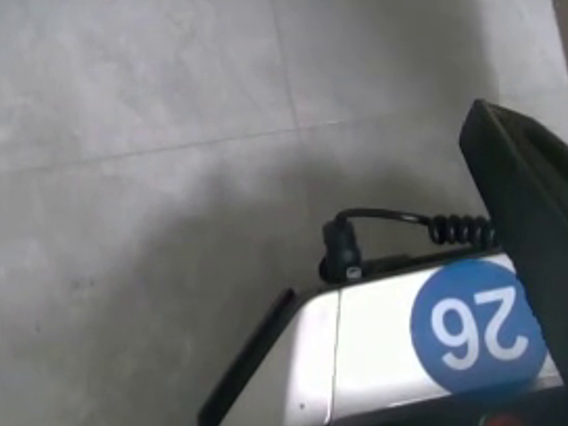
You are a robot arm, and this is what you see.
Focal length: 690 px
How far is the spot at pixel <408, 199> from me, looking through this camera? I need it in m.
Looking through the camera, the spot at pixel <408, 199> is about 0.770m away.

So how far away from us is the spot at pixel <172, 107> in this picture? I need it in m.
The spot at pixel <172, 107> lies at roughly 0.739m from the camera.

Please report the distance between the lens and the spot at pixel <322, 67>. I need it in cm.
The depth of the spot at pixel <322, 67> is 77.1cm.

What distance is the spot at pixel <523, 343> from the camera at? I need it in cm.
The spot at pixel <523, 343> has a depth from the camera of 52.2cm.

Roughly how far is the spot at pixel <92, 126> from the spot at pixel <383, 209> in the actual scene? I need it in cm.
Straight-line distance, the spot at pixel <92, 126> to the spot at pixel <383, 209>: 32.7cm.

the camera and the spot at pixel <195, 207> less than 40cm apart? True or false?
False

